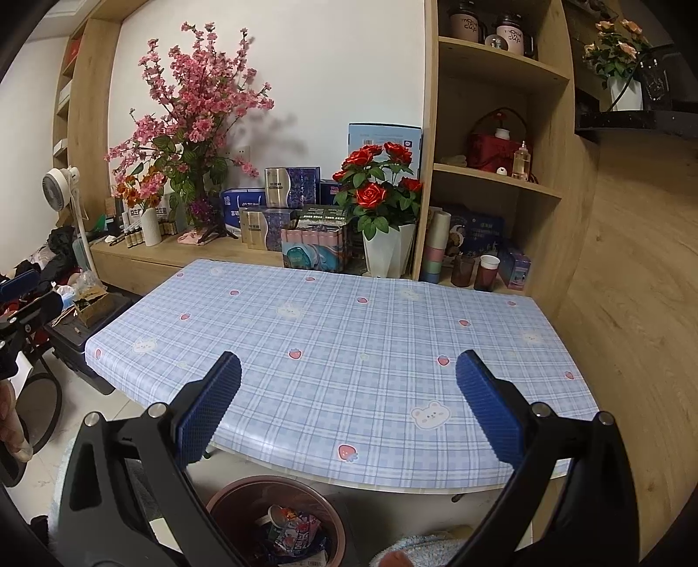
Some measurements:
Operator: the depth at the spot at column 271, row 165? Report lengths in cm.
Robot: ~111.9 cm
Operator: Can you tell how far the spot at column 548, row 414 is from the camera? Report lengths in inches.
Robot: ~2.4 in
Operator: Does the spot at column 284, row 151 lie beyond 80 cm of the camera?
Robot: Yes
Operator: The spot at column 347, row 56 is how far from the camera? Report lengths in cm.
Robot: ~82.6 cm
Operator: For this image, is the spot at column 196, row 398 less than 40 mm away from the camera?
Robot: No
